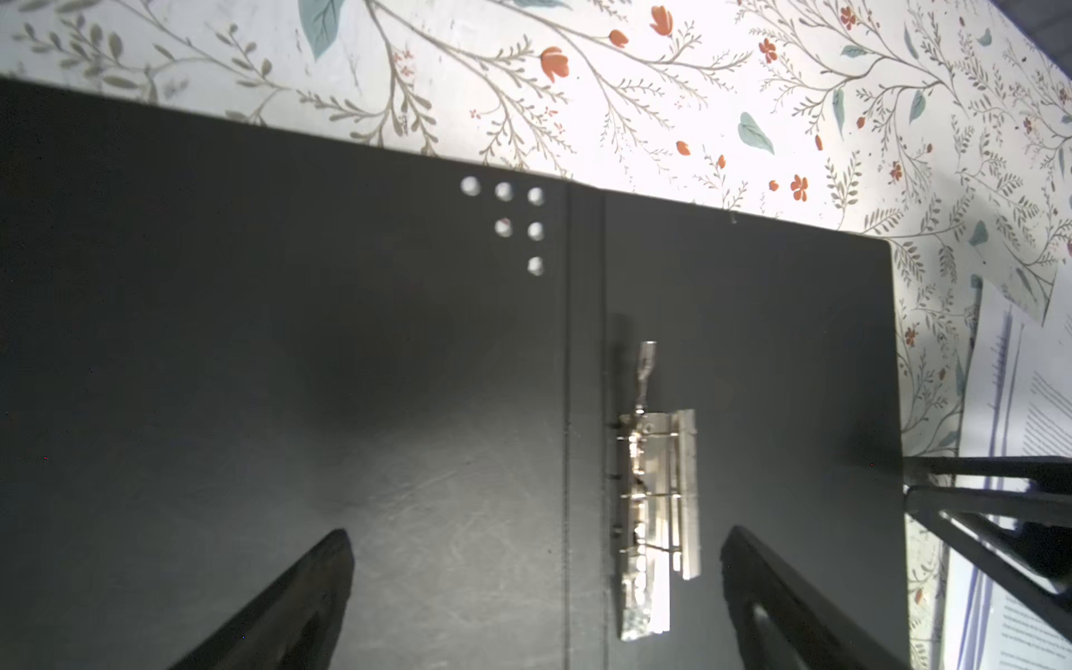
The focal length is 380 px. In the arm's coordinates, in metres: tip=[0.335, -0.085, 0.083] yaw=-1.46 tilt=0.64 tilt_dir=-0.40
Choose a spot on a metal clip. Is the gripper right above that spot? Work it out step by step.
Metal clip: pixel (660, 534)
Where the gripper would land: (476, 478)
Gap right in the image ≈ 0.093 m
Gap up in the image ≈ -0.033 m
Image right, in the arm's axes = (cos(yaw), sin(yaw)) = (cos(-1.46), sin(-1.46)) = (0.111, -0.994)
Image up, in the arm's axes = (-sin(yaw), cos(yaw)) = (0.994, 0.111)
Move = gap right × image right + gap up × image up = 0.093 × (0.111, -0.994) + (-0.033) × (0.994, 0.111) = (-0.022, -0.096) m
Target = tip + move = (0.335, -0.085) + (-0.022, -0.096) = (0.313, -0.181) m
Length of the move = √((-0.022)² + (-0.096)²) = 0.098 m
Lined up (within 0.02 m)? 0.098 ≥ 0.02, so no
